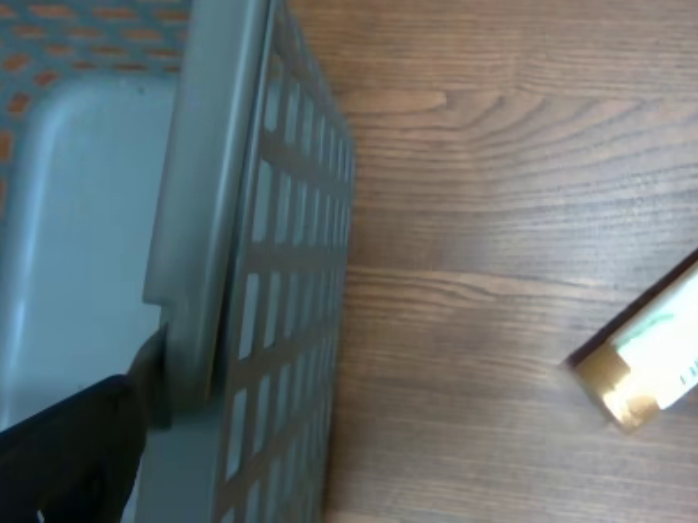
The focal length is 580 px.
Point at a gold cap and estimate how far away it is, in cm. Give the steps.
Pixel: (612, 382)
Edge pixels: (601, 403), (633, 373)
Apparent size = sqrt((633 - 601)^2 + (403 - 373)^2) = 44 px
Real size: about 2.4 cm
Distance from the camera = focal length * real size / apparent size = 580 * 2.4 / 44 = 31.6 cm
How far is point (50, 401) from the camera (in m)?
0.37
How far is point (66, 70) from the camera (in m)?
0.37
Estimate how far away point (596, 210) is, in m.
0.38
